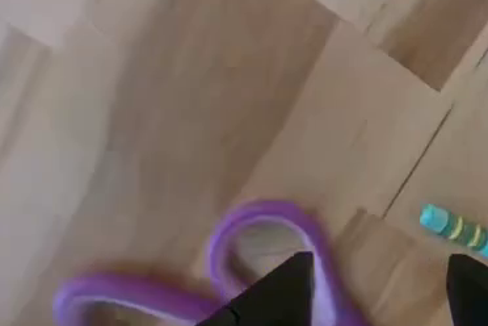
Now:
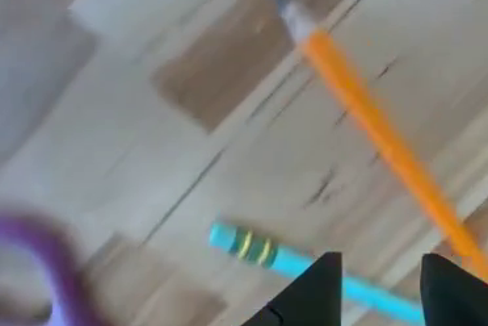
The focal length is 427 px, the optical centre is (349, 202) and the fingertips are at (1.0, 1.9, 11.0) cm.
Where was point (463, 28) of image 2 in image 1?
out of view
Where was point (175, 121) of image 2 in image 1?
[405, 85]
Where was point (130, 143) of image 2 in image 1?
[367, 115]
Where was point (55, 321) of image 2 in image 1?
[320, 297]
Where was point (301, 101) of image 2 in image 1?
out of view
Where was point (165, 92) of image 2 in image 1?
[394, 59]
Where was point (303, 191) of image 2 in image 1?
out of view
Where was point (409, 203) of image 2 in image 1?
out of view
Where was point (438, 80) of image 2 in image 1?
out of view
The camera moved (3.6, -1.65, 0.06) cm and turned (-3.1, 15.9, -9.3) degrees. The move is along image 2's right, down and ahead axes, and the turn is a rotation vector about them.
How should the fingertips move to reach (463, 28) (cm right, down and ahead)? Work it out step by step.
In image 1: out of view, so can't triangulate
Depth by eye ≈ 13.0 cm
Right of the camera = (x - centre x) × depth / focal length = (463 - 349) × 13.0 / 427 = 3.5 cm
Down from the camera = (y - centre y) × depth / focal length = (28 - 202) × 13.0 / 427 = -5.3 cm
From the fingertips = (right, down, depth) - fingertips = (3.5, -5.3, 13.0) - (1.0, 1.9, 11.0) = (2.5, -7.2, 2.0) cm
Between the fingers? no
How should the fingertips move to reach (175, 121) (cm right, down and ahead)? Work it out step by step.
In image 1: (405, 85)
Lens distortion: small
Corrected for the turn = (405, 85) rotated by (3.1, -15.9, 9.3) degrees = (307, 61)
Disparity in x = 307 - 175 = 132 px
Pixels from centre = 307 - 349 = -42 px
Depth = (focal length × move right - pixels from centre × move ahead) / disparity = (427 × 3.6 - (-42) × 0.06) / 132 = (1537.2 - (-2.52)) / 132 = 1539.72 / 132 = 11.7 cm
Right of the camera = (x - centre x) × depth / focal length = (175 - 349) × 11.7 / 427 = -4.8 cm
Down from the camera = (y - centre y) × depth / focal length = (121 - 202) × 11.7 / 427 = -2.2 cm
From the fingertips = (right, down, depth) - fingertips = (-4.8, -2.2, 11.7) - (1.0, 1.9, 11.0) = (-5.8, -4.1, 0.7) cm
Between the fingers? no
